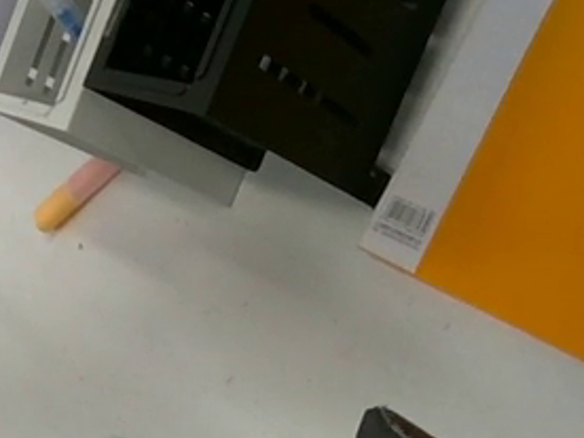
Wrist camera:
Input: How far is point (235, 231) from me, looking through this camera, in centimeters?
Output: 51.2 centimetres.
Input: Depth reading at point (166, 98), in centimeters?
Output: 37.7 centimetres.
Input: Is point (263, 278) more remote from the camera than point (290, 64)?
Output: Yes.
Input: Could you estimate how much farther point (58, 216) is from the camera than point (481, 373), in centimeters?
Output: 24.8 centimetres.
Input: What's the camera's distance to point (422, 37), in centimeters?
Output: 43.2 centimetres.
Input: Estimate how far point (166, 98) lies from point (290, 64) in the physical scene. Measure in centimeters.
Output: 5.7 centimetres.
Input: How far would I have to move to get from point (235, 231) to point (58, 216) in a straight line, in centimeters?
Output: 18.5 centimetres.
